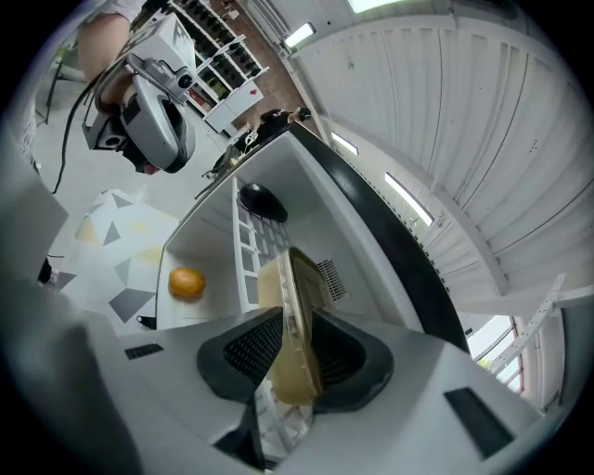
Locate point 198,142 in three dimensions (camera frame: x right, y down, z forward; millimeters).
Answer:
(-1874, -1776, 2008)

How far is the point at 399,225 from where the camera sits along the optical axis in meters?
0.076

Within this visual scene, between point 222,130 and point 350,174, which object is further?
point 222,130

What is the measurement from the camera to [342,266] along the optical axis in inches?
11.17

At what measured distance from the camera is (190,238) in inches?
11.75

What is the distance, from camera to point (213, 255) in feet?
1.184

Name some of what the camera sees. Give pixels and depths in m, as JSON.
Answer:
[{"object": "container", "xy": [297, 295], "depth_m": 0.119}]

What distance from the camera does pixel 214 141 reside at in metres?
2.586

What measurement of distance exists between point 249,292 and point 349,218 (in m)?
0.117

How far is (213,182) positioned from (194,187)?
326 mm

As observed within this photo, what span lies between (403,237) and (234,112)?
4333mm

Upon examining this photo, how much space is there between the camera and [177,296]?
0.873 ft

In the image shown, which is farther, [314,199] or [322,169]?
[314,199]

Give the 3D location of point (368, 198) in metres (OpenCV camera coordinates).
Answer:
(0.051, -0.028, 0.092)

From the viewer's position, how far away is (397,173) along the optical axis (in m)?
2.277

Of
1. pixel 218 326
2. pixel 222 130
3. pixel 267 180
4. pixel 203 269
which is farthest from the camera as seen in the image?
pixel 222 130

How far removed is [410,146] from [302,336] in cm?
275.9

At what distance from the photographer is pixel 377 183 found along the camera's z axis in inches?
133.33
